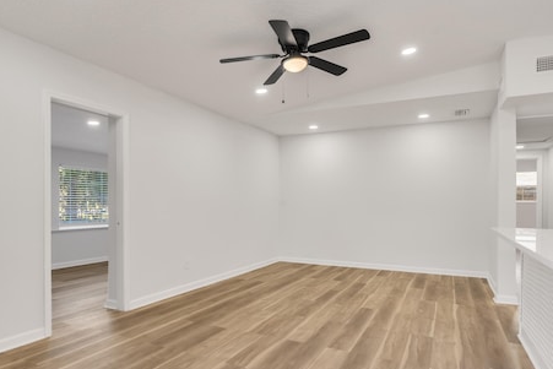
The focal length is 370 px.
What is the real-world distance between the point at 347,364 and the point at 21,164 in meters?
3.11

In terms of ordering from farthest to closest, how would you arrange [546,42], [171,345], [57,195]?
[57,195] > [546,42] > [171,345]

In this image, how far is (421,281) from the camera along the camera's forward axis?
5514 millimetres

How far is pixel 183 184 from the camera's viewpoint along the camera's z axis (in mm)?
4874

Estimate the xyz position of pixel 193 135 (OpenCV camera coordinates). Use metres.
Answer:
(-1.14, -0.65, 5.11)

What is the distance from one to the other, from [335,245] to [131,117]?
421 cm

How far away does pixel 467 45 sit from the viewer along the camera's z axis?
3934 millimetres

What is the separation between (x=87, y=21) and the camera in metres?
3.02

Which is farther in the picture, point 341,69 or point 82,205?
point 82,205

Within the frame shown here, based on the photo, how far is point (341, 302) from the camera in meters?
4.38

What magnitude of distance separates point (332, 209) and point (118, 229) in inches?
157

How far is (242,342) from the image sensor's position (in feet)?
10.3

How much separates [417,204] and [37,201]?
17.6 ft

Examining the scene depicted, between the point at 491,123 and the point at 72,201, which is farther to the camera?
the point at 72,201

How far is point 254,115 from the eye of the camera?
5.86 metres

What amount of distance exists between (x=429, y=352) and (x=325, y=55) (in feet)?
9.59

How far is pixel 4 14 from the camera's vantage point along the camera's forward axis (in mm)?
2873

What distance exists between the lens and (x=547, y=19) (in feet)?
11.3

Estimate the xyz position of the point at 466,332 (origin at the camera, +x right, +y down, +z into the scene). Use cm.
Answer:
(175, 137, 341)

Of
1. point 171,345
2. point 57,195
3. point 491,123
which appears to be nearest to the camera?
point 171,345

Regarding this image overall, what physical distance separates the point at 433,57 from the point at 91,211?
23.1ft

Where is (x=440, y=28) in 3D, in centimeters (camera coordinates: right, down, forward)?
(148, -140, 351)

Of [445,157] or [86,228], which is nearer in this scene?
[445,157]
